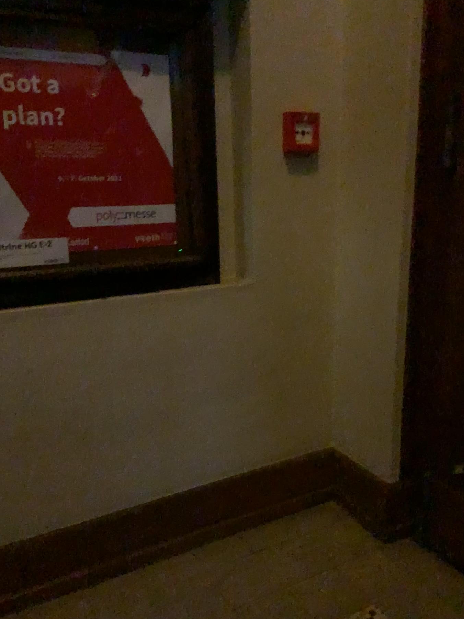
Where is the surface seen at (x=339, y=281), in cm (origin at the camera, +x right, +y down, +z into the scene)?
(42, -11, 213)

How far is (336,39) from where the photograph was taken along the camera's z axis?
193cm

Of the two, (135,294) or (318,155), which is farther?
(318,155)

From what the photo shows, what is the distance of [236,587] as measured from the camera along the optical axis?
5.92 ft

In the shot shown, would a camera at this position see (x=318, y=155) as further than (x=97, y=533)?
Yes

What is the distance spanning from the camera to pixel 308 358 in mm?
2183

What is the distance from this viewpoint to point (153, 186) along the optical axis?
1879mm

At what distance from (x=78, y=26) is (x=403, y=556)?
205cm

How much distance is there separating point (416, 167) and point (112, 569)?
5.63ft

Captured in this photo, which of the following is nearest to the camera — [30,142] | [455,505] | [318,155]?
[30,142]

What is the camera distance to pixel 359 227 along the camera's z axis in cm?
205

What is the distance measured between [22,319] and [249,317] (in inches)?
31.0

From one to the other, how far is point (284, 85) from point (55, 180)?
844 mm

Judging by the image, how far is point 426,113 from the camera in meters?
1.78

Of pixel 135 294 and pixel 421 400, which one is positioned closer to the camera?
pixel 135 294

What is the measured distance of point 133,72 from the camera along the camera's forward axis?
178 centimetres

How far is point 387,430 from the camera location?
200cm

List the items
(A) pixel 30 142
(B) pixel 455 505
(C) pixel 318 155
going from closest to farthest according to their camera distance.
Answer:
1. (A) pixel 30 142
2. (B) pixel 455 505
3. (C) pixel 318 155

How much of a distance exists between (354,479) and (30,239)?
1.53 meters

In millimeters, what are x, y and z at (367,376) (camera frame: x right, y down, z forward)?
(522, 259, 2098)

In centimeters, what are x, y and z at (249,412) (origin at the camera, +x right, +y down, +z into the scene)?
(7, 40, 210)

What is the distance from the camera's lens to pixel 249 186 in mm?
1986

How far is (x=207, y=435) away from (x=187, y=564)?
44 centimetres
